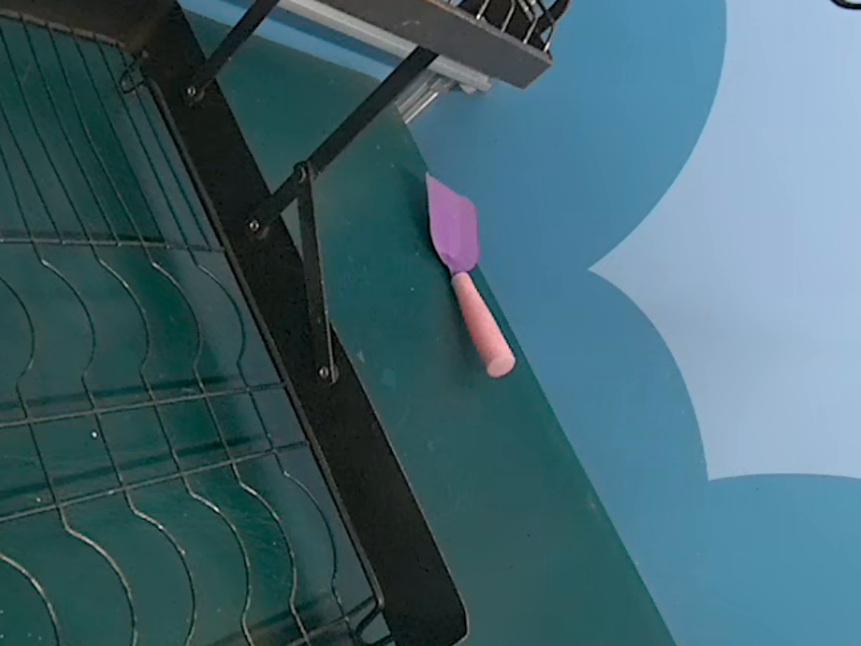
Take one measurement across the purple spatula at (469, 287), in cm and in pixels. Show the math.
Physical size ≈ 17.9 cm
Edges: (443, 185), (493, 377)
Size in the image = √((493 - 443)² + (377 - 185)²) = 198 px
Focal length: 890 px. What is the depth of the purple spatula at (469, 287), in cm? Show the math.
Depth = focal length · physical size / size in the image = 890 · 17.9 / 198 = 80.5 cm
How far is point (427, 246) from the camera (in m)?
0.79
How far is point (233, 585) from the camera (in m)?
0.45
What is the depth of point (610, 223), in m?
0.82
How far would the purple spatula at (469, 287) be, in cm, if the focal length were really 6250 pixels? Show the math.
Depth = focal length · physical size / size in the image = 6250 · 17.9 / 198 = 565.0 cm
